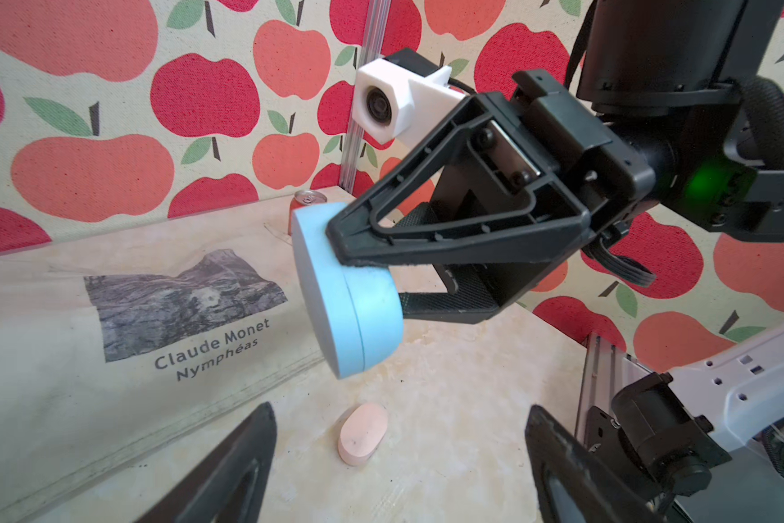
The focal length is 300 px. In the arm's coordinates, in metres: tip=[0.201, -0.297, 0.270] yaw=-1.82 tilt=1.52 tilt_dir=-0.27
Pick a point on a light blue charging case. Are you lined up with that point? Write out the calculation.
Light blue charging case: pixel (350, 296)
Spot straight below the gripper: below the picture
Gap right in the picture ≈ -0.024 m
Gap up in the picture ≈ 0.017 m
Picture right, in the arm's axes = (cos(yaw), sin(yaw)) = (cos(-1.82), sin(-1.82)) = (-0.247, -0.969)
Picture up, in the arm's axes = (-sin(yaw), cos(yaw)) = (0.969, -0.247)
Move = gap right × picture right + gap up × picture up = -0.024 × (-0.247, -0.969) + 0.017 × (0.969, -0.247) = (0.022, 0.019) m
New position = tip + move = (0.201, -0.297) + (0.022, 0.019) = (0.223, -0.278) m
Length of the move = √(0.022² + 0.019²) = 0.029 m
Lined up (within 0.02 m)? 0.029 ≥ 0.02, so no
